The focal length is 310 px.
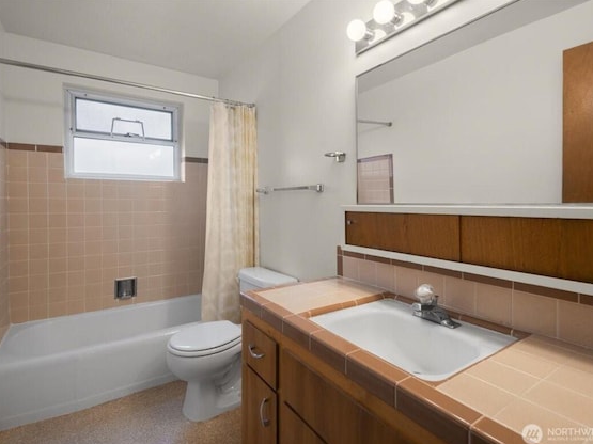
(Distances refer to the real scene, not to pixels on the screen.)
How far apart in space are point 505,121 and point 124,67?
2792 mm

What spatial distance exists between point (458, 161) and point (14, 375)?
97.3 inches

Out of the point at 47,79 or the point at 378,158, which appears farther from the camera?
the point at 47,79

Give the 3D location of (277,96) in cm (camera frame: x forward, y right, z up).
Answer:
(220, -14, 89)

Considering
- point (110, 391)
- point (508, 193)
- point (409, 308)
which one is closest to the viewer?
point (508, 193)

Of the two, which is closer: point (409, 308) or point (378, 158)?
point (409, 308)

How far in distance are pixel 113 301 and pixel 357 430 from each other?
2453mm

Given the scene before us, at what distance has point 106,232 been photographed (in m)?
2.51

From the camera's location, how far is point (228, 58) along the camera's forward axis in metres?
2.58

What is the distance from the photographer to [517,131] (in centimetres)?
101

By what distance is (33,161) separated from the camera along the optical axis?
2.23 metres

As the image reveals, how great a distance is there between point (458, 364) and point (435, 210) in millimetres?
485

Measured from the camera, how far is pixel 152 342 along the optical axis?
6.78 ft

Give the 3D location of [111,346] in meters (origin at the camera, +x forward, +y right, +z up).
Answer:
(1.92, -1.17, -0.79)

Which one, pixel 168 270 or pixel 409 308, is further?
pixel 168 270

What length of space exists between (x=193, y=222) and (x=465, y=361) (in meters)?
2.51

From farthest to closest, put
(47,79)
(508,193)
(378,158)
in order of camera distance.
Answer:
(47,79) → (378,158) → (508,193)

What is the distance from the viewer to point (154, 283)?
2726 millimetres

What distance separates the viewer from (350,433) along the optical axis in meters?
0.80

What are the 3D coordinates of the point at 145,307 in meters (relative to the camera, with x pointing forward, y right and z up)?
(2.65, -1.31, -0.75)

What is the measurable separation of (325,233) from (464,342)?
0.95 meters

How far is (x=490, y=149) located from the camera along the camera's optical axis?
108 centimetres

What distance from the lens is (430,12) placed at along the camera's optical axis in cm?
128
